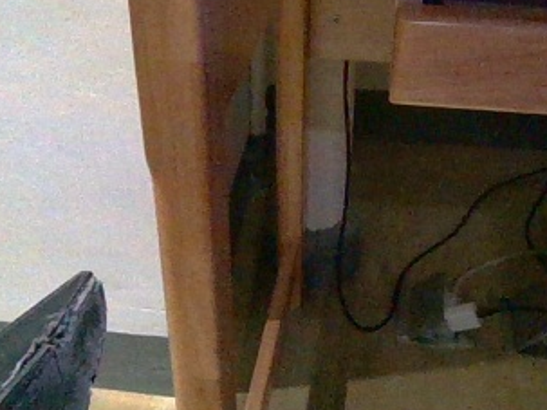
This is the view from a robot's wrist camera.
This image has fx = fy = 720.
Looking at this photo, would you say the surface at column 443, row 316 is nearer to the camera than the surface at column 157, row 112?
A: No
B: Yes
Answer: A
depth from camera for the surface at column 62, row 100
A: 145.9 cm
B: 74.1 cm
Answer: B
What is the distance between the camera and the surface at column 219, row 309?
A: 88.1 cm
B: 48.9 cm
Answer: B
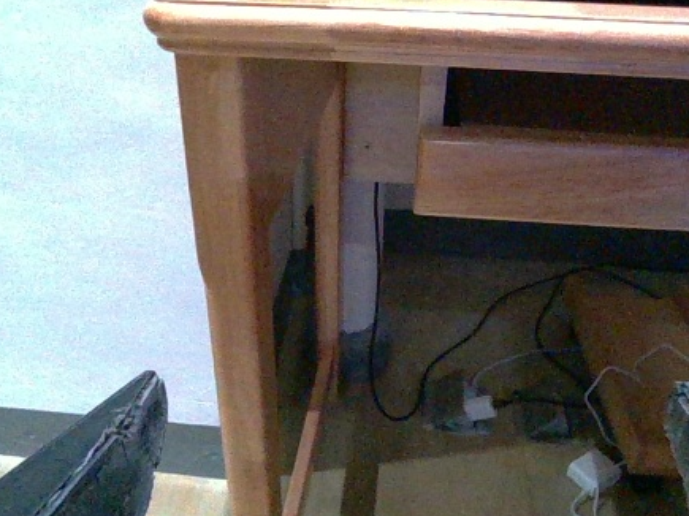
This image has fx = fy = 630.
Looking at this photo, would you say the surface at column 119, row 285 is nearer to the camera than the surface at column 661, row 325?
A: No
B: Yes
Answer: B
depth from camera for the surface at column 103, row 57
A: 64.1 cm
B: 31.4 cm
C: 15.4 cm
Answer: A
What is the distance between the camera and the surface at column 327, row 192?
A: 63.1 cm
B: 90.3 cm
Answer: B
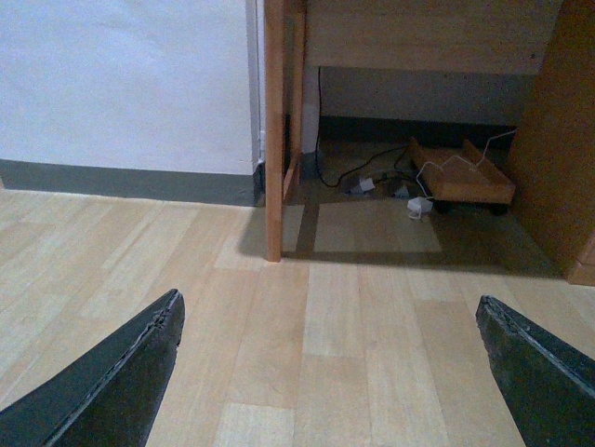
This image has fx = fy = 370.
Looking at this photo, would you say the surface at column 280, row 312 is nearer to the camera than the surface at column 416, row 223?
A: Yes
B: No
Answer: A
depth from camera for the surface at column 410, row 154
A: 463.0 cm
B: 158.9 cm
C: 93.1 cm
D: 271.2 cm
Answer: B
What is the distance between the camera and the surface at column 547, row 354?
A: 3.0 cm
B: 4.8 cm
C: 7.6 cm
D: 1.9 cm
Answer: C
